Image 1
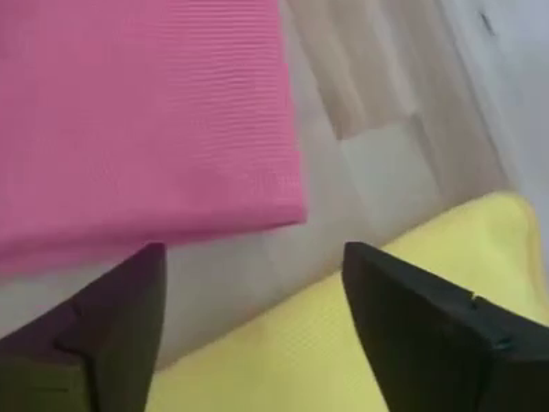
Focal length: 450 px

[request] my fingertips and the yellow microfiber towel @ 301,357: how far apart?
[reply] 4.9 centimetres.
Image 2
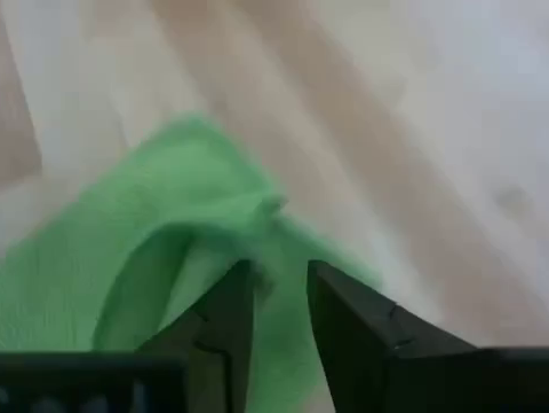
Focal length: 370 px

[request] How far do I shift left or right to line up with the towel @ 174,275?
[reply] Left: 4.0 centimetres.
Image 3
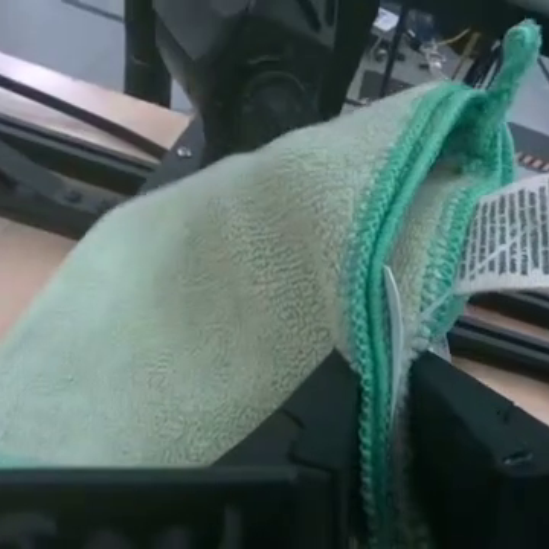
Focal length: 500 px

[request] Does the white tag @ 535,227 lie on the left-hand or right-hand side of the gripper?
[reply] Right.
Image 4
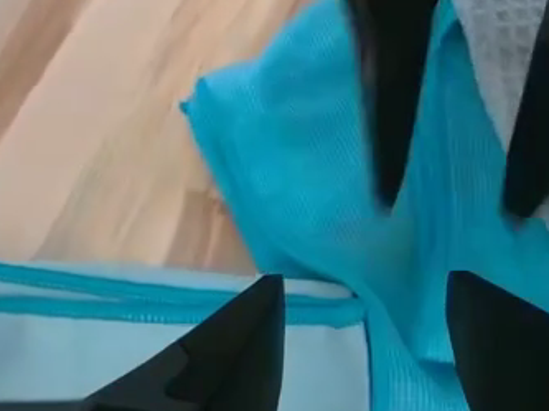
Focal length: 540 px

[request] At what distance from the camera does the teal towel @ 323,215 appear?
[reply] 21.6 centimetres.
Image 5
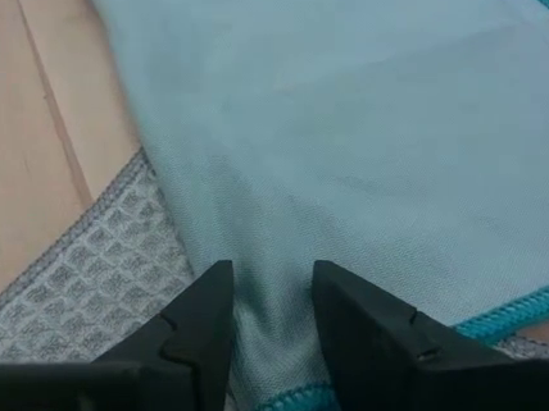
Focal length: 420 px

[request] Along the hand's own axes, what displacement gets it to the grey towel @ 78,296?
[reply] Left: 5.1 centimetres; down: 0.4 centimetres; back: 0.4 centimetres.
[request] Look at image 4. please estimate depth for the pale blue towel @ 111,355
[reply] 19.9 centimetres.
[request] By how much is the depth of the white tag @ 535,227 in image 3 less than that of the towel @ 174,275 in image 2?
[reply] 5.2 centimetres.
